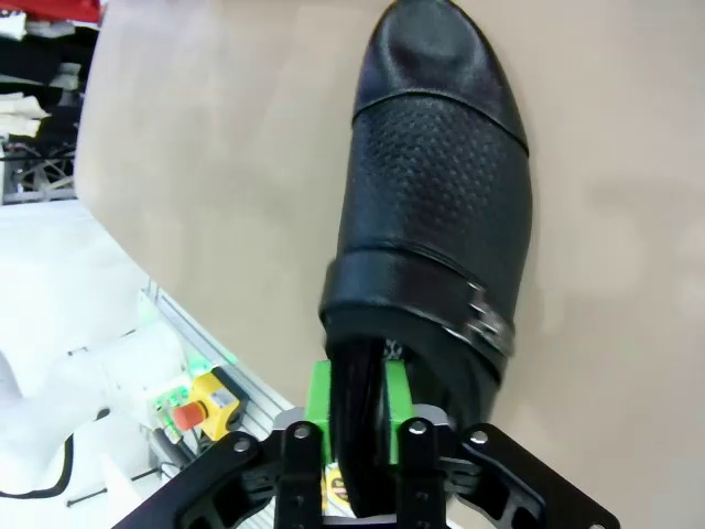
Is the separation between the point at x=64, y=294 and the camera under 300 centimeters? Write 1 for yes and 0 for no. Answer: 1
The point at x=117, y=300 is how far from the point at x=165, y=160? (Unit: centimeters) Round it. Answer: Roughly 155 centimeters in a straight line.
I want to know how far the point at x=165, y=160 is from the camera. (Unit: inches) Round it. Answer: It's about 15 inches away.
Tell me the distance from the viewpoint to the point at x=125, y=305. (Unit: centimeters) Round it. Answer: Maybe 166 centimeters.
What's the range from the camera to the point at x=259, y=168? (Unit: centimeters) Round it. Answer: 30 centimeters from the camera.
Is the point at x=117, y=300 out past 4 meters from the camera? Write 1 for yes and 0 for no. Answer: 0
